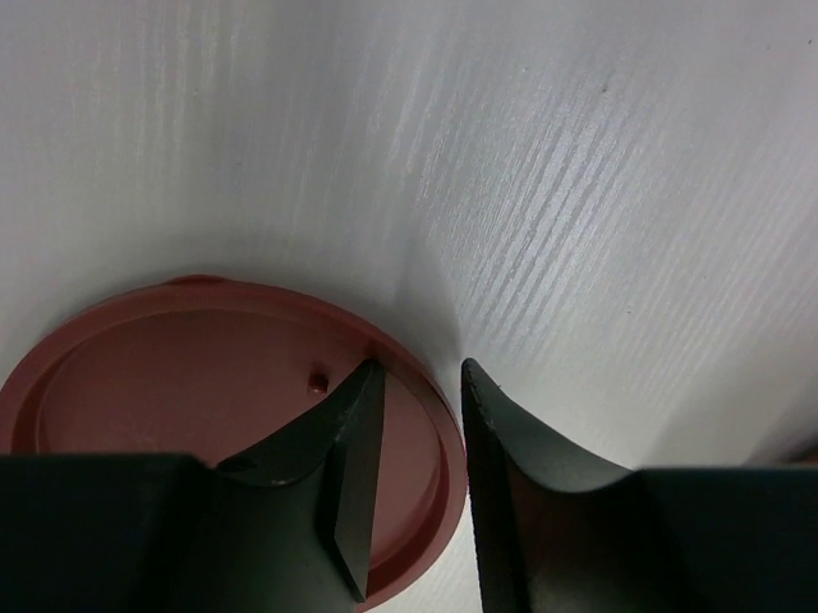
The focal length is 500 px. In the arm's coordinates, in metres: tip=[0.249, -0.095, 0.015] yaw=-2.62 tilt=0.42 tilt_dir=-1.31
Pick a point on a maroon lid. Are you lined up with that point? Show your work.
Maroon lid: pixel (197, 364)
Where the gripper would land: (418, 371)
Error right in the picture ~ -0.064 m
Error up in the picture ~ 0.005 m
Picture right, in the arm's axes = (cos(yaw), sin(yaw)) = (cos(-2.62), sin(-2.62)) = (-0.867, -0.498)
Picture up, in the arm's axes = (-sin(yaw), cos(yaw)) = (0.498, -0.867)
Move = error right * picture right + error up * picture up = -0.064 * (-0.867, -0.498) + 0.005 * (0.498, -0.867) = (0.058, 0.028) m
Goal = tip + move = (0.249, -0.095) + (0.058, 0.028) = (0.307, -0.067) m
Length of the move = sqrt(0.058**2 + 0.028**2) = 0.064 m
Lined up (within 0.02 m)? 0.064 >= 0.02, so no
